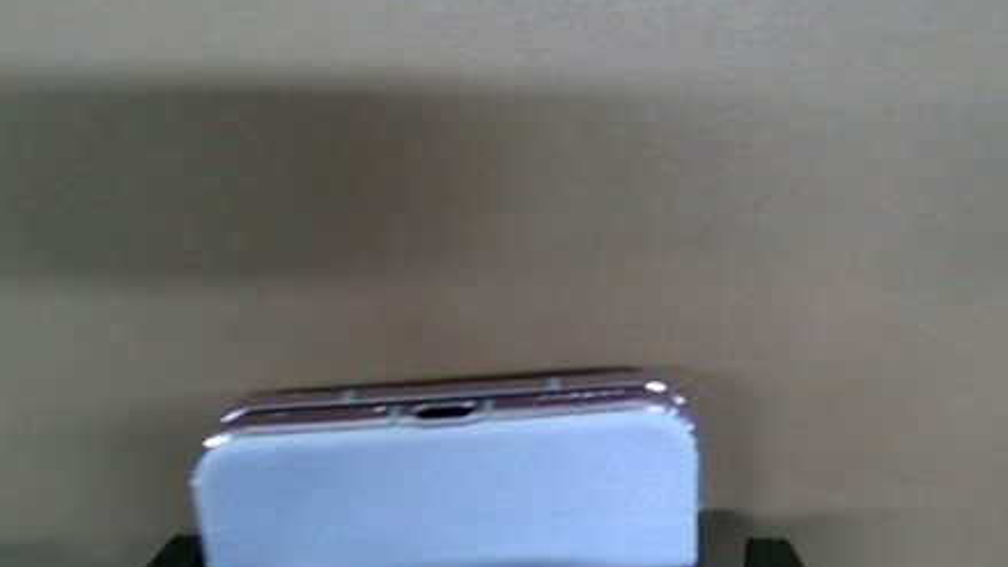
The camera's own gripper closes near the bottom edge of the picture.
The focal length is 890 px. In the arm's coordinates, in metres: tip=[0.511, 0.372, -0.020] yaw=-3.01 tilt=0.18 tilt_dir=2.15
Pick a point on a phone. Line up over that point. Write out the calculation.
Phone: at (453, 563)
Where the gripper would land: (484, 560)
Offset right in the image: about -0.005 m
Offset up in the image: about 0.019 m
Image right, in the arm's axes = (cos(yaw), sin(yaw)) = (cos(-3.01), sin(-3.01)) = (-0.991, -0.131)
Image up, in the arm's axes = (-sin(yaw), cos(yaw)) = (0.131, -0.991)
Move = offset right * image right + offset up * image up = -0.005 * (-0.991, -0.131) + 0.019 * (0.131, -0.991) = (0.007, -0.018) m
Target = tip + move = (0.511, 0.372) + (0.007, -0.018) = (0.518, 0.354) m
Distance to move = sqrt(0.007^2 + (-0.018)^2) = 0.019 m
Lined up before the move (within 0.02 m)? 0.019 < 0.02, so yes
